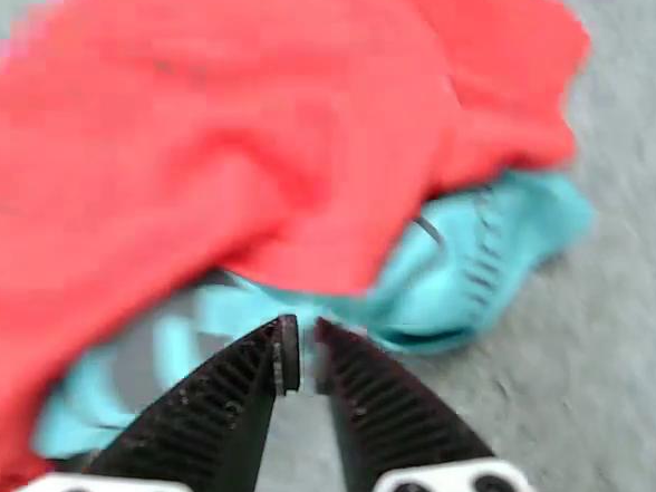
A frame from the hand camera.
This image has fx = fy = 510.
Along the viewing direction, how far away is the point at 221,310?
Looks like 17.0 cm.

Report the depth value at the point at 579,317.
It's roughly 22.9 cm from the lens.

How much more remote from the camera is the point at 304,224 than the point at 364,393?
By about 7.7 cm.

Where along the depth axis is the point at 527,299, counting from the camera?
Estimated at 22.8 cm.

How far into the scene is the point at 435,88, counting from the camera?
19.2 cm.

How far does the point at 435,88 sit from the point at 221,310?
My estimate is 11.3 cm.

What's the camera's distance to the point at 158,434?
Maybe 8.8 cm.

